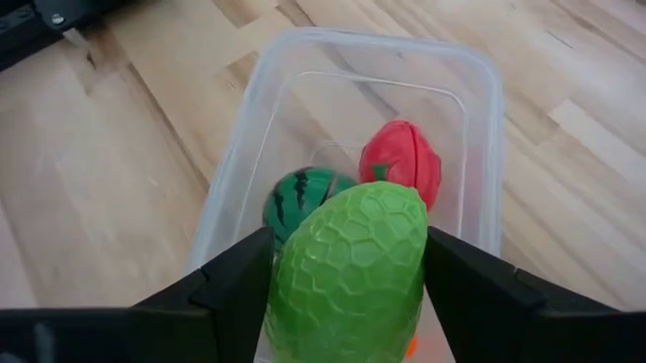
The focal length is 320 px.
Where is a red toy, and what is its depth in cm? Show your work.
Pixel: (400, 159)
Edge pixels: (367, 144), (440, 174)
Span in pixels = √((440 − 367)² + (174 − 144)²) = 79 px
Physical span ≈ 4.7 cm
Depth = focal length × physical span / span in pixels = 320 × 4.7 / 79 = 19.0 cm
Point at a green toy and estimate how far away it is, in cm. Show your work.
Pixel: (341, 316)
Edge pixels: (275, 268), (422, 278)
Span in pixels = √((422 − 275)² + (278 − 268)²) = 147 px
Physical span ≈ 4.2 cm
Depth = focal length × physical span / span in pixels = 320 × 4.2 / 147 = 9.1 cm
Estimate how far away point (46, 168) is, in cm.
25.6
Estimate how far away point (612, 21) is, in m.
0.270
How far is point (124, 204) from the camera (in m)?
0.239
